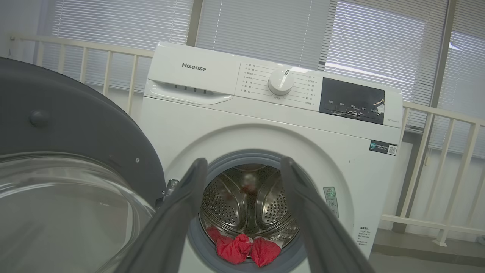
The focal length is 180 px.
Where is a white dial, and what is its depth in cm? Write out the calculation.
Pixel: (280, 82)
Edges: (267, 82), (293, 82)
Span in the image = 293 - 267 = 26 px
True span ≈ 5.6 cm
Distance from the camera = focal length × true span / span in the image = 180 × 5.6 / 26 = 38.8 cm
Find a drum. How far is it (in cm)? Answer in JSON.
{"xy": [227, 197], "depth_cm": 78.8}
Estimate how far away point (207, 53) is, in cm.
41.2
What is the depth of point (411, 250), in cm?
116.6
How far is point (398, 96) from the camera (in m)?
0.420
